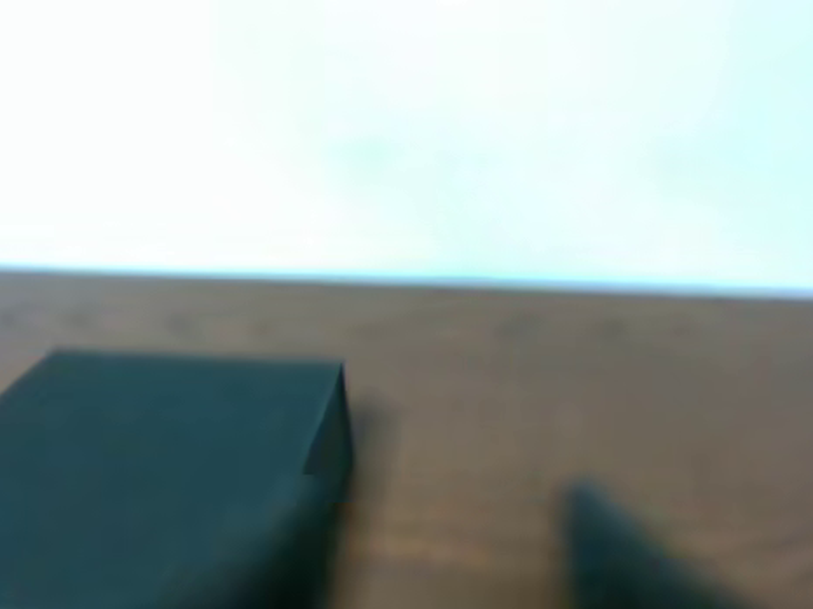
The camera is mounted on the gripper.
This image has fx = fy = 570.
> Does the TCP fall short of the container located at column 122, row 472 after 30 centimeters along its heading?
no
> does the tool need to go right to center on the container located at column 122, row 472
no
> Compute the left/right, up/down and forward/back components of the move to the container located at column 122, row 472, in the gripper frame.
left by 15.9 centimeters; down by 12.3 centimeters; forward by 15.5 centimeters
